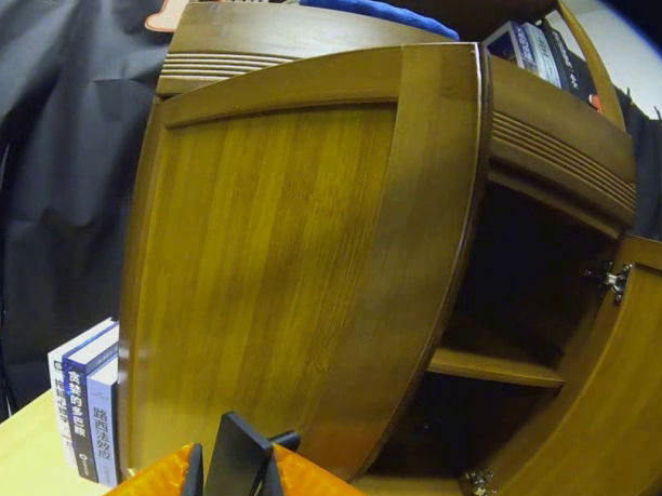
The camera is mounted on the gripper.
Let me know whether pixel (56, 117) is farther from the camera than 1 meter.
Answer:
no
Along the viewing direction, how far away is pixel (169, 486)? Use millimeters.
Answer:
It's 77 millimeters away.
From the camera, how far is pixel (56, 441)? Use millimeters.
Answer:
It's 340 millimeters away.
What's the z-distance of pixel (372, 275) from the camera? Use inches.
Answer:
It's roughly 5.0 inches from the lens.
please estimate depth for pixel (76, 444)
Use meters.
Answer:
The depth is 0.305 meters.
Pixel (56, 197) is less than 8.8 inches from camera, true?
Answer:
no
